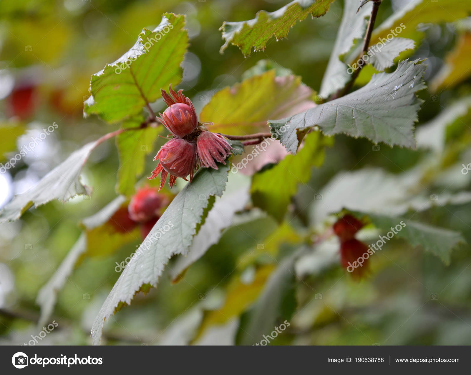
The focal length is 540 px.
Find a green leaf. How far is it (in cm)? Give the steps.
Pixel: (164, 242)
Endpoints: (93, 341), (222, 165)
Size in pixels = √((222 - 93)² + (341 - 165)²) = 218 px
Actual size ≈ 11.5 cm
Depth = focal length · actual size / size in pixels = 540 · 11.5 / 218 = 28.5 cm
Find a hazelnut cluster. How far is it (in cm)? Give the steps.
Pixel: (186, 142)
Endpoints: (179, 90), (191, 179)
Size in pixels = √((191 - 179)² + (179 - 90)²) = 90 px
Actual size ≈ 5.0 cm
Depth = focal length · actual size / size in pixels = 540 · 5.0 / 90 = 30.0 cm
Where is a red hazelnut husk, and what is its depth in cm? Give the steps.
Pixel: (175, 161)
Endpoints: (159, 190), (190, 142)
Size in pixels = √((190 - 159)² + (190 - 142)²) = 57 px
Actual size ≈ 3.2 cm
Depth = focal length · actual size / size in pixels = 540 · 3.2 / 57 = 30.3 cm
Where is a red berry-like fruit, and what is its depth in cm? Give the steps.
Pixel: (178, 113)
Endpoints: (168, 86), (186, 135)
Size in pixels = √((186 - 168)² + (135 - 86)²) = 52 px
Actual size ≈ 2.9 cm
Depth = focal length · actual size / size in pixels = 540 · 2.9 / 52 = 30.1 cm
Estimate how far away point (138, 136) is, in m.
0.38
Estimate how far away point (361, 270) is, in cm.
42.4
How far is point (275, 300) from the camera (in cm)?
44.5
